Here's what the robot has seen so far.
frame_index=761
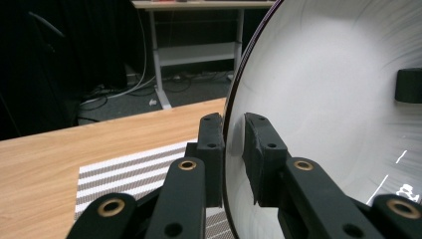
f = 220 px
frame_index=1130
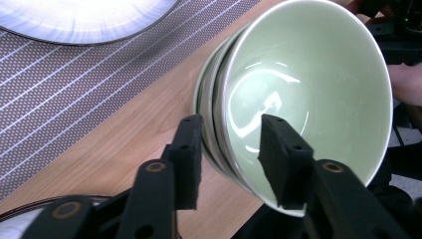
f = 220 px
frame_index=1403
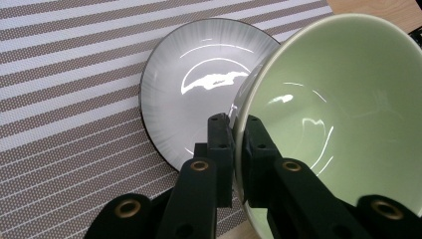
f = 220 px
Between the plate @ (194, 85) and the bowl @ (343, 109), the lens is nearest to the bowl.
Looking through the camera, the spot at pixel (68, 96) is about 206 millimetres away.
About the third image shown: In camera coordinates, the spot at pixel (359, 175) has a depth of 174 millimetres.
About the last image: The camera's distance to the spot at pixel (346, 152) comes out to 182 millimetres.
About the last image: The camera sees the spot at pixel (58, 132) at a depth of 197 millimetres.
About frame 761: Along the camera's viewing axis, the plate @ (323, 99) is 146 millimetres out.
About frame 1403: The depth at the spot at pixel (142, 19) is 244 millimetres.
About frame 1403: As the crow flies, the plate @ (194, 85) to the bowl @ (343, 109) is 144 millimetres.
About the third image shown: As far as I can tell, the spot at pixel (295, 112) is 184 millimetres from the camera.
